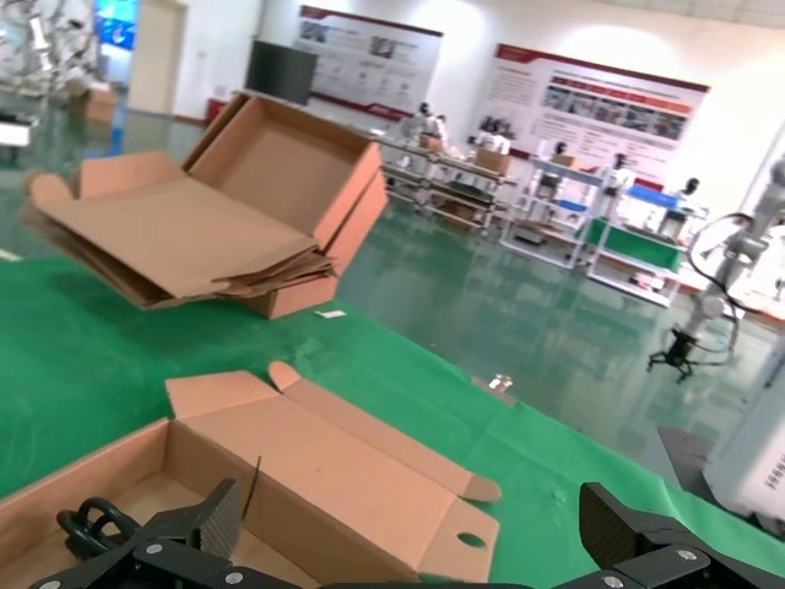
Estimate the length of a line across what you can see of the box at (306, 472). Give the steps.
Real size ≈ 38.4 cm
Edge pixels: (50, 476), (465, 470)
Size in the image = sqrt((465 - 50)^2 + (476 - 470)^2) = 415 px
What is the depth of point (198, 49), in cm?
600.6
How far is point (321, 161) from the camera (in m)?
0.771
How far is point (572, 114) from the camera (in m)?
5.689
